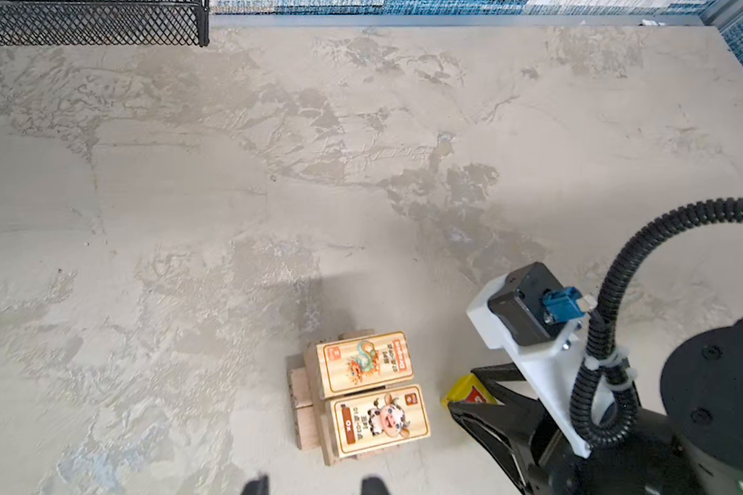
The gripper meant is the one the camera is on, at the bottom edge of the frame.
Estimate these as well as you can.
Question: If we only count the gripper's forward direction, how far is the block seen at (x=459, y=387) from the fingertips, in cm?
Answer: 18.9

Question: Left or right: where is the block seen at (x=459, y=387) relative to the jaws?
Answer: right

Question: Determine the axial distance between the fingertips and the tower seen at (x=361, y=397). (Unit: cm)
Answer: 13.5

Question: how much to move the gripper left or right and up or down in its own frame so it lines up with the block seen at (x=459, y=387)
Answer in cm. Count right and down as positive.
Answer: [+11.2, +19.0]

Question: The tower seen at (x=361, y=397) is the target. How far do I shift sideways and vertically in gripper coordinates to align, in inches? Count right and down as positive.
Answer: [+1.1, +5.4]

